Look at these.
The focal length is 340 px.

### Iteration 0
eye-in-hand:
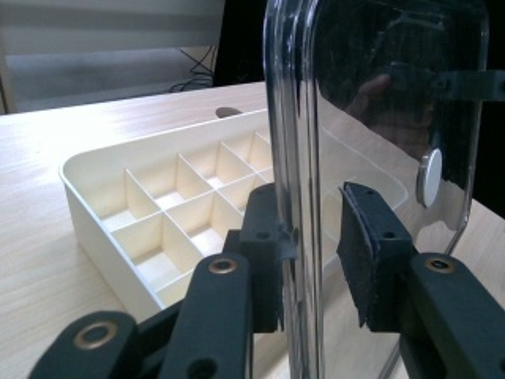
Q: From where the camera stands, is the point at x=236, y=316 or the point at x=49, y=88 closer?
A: The point at x=236, y=316
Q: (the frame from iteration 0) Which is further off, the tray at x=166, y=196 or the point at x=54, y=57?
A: The point at x=54, y=57

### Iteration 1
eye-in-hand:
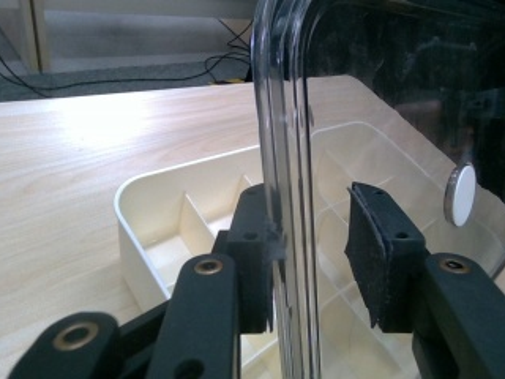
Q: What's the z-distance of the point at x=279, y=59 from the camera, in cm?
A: 7.8 centimetres
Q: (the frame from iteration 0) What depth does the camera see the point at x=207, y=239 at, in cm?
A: 34.8 centimetres

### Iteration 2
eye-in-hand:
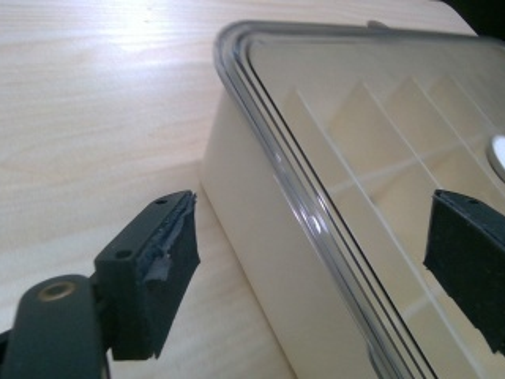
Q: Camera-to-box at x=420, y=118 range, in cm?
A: 24.7 centimetres
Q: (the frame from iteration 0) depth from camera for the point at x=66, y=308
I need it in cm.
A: 27.1 centimetres
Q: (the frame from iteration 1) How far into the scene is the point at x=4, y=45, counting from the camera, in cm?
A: 134.9 centimetres
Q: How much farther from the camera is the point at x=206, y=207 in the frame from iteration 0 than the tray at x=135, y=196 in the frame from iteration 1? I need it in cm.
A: 10.3 centimetres
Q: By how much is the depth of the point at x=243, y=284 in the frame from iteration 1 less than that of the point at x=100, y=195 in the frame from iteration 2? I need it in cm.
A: 9.6 centimetres
